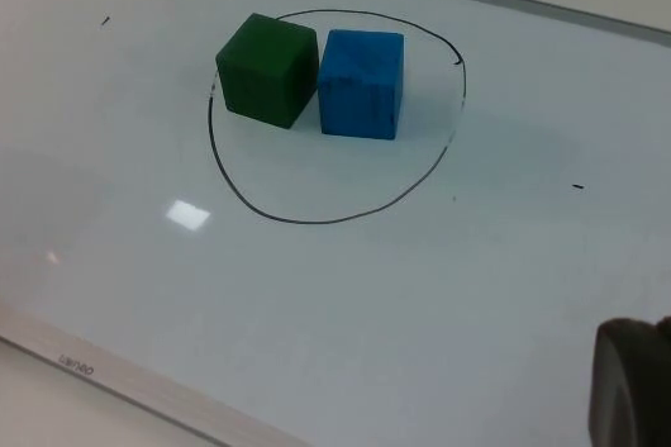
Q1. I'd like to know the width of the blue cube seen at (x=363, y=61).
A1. around 5.4 cm

